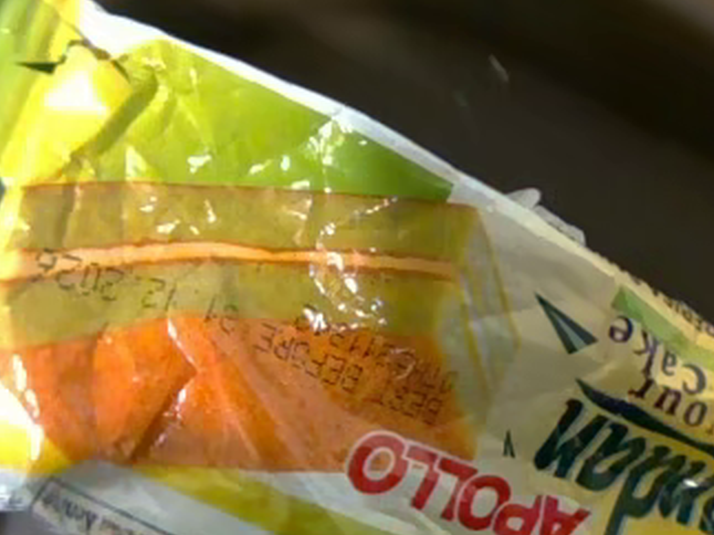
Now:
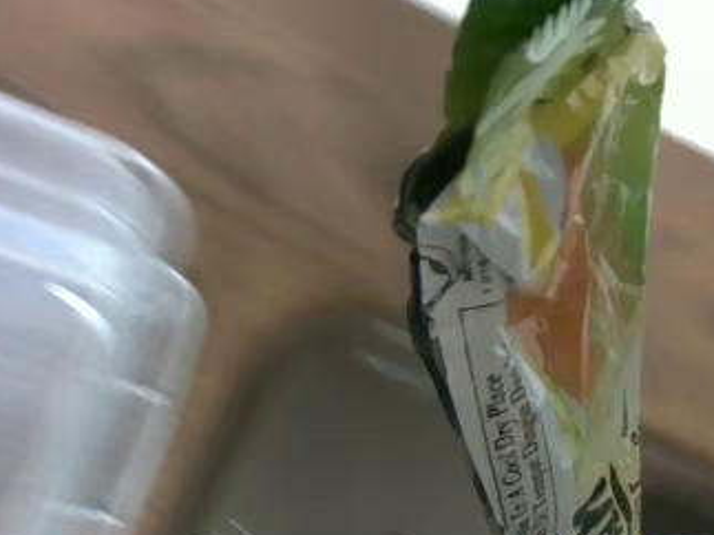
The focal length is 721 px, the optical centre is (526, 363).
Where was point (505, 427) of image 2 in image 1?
moved
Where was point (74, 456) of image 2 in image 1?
out of view
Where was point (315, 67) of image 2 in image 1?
out of view
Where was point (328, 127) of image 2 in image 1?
out of view
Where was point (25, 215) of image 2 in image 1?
out of view
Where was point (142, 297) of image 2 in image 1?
out of view
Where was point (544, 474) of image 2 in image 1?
moved
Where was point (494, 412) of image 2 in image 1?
moved
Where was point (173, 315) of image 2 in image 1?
out of view
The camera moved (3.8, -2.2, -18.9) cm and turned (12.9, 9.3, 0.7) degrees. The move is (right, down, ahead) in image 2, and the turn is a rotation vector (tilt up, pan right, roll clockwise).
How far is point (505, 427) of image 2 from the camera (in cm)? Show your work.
Same point in image 1: it moved, so can't triangulate
Depth ~ 7.9 cm
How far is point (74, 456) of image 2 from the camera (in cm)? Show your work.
Same point in image 1: out of view, so can't triangulate
Depth ~ 25.0 cm
